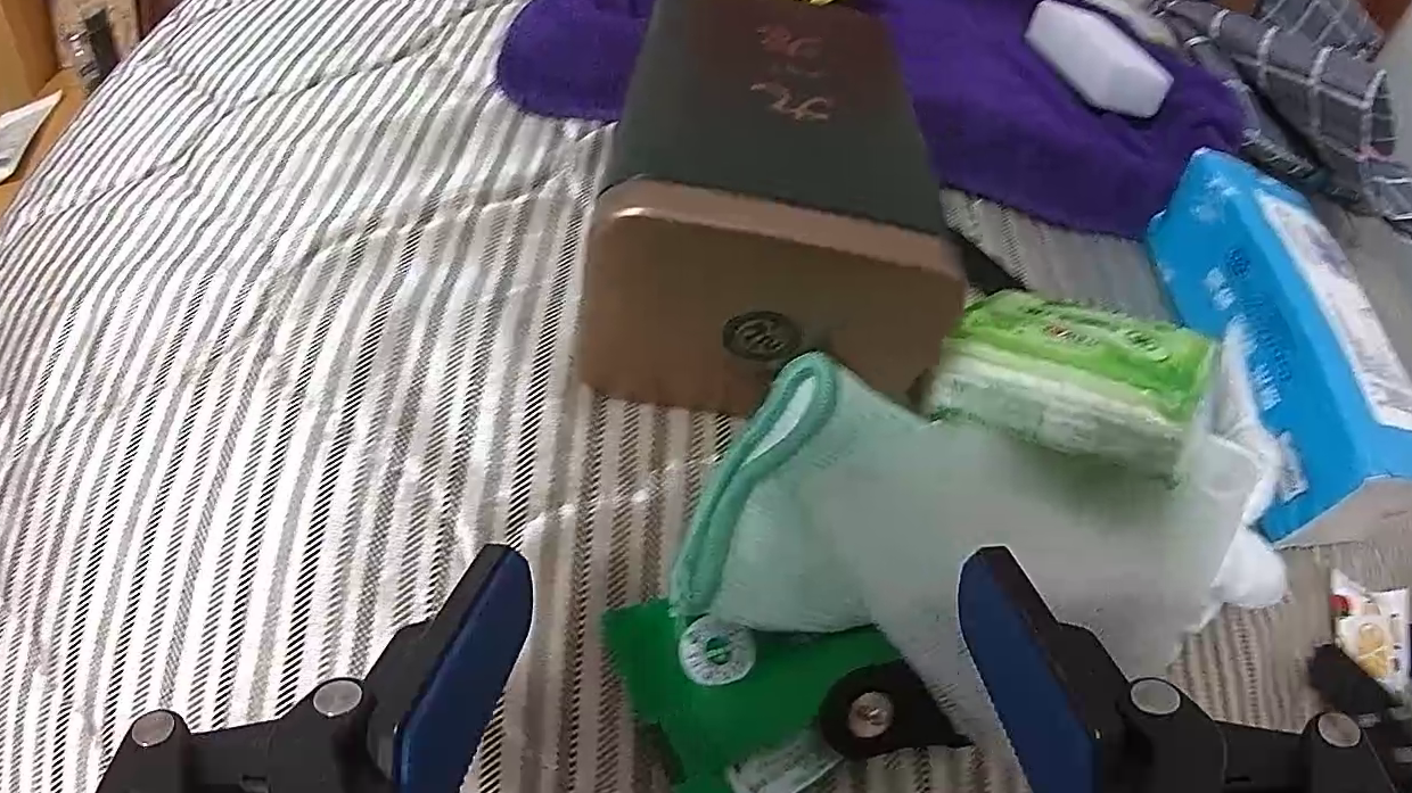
**Question:** From the camera's view, the blue tissue pack at x=1293, y=323 is not on which side of the green packet at x=746, y=692: right or left? Format: JSON
**Answer:** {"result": "left"}

**Question:** For a person facing the camera, which one is on their left, the blue tissue pack at x=1293, y=323 or the green packet at x=746, y=692? Format: JSON
**Answer:** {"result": "the blue tissue pack"}

